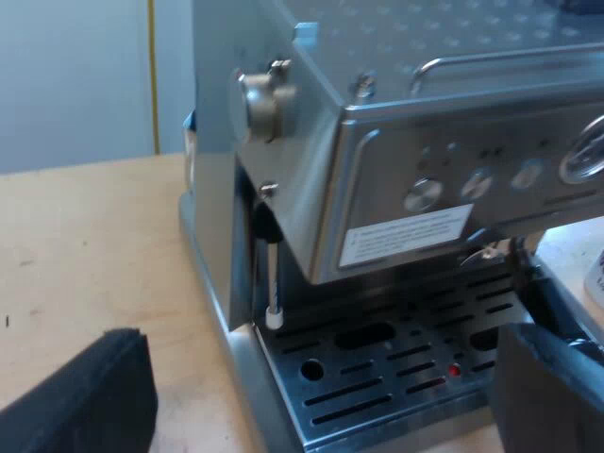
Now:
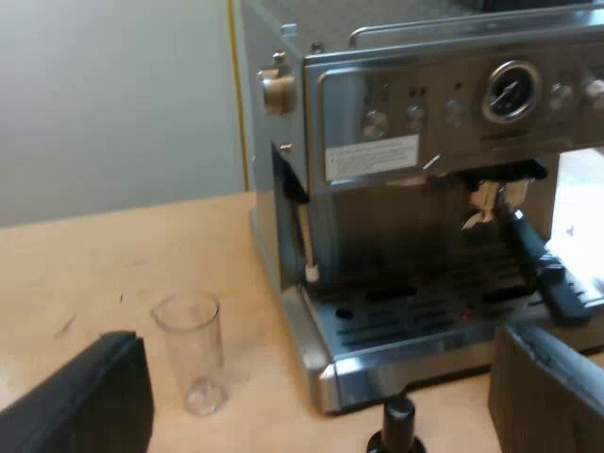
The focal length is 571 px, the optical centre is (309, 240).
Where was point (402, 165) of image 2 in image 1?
[441, 240]
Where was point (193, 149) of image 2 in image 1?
[86, 72]
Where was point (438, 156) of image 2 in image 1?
[486, 227]
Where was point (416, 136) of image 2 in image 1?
[470, 205]
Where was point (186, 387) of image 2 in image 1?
out of view
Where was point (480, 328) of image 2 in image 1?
[474, 390]
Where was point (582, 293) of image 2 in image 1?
hidden
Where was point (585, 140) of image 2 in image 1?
out of view
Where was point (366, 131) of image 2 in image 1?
[408, 205]
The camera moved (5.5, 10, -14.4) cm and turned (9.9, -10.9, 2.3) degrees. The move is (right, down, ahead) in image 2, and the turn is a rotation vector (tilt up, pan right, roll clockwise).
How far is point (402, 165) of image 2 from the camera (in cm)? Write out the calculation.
Same point in image 1: (441, 240)
Lens distortion: small
Without the rotation = (441, 240) rotated by (-9.9, 10.9, -2.3) degrees = (567, 335)
Shift in y = 335 - 165 = 170 px
Pixels from centre = 335 - 240 = 95 px
Depth = (focal length * move down - pixels from centre * move ahead) / shift = (571 * 10 - 95 * (-14.4)) / 170 = (5710 - (-1368)) / 170 = 7078 / 170 = 41.6 cm
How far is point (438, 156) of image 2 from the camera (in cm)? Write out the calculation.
Same point in image 1: (486, 227)
Lens distortion: small
Without the rotation = (486, 227) rotated by (-9.9, 10.9, -2.3) degrees = (618, 320)
Shift in x = 618 - 438 = 180 px
Pixels from centre = 618 - 309 = 309 px
Depth = (focal length * move right - pixels from centre * move ahead) / shift = (571 * 5.5 - 309 * (-14.4)) / 180 = (3140.5 - (-4449.6)) / 180 = 7590.1 / 180 = 42.2 cm
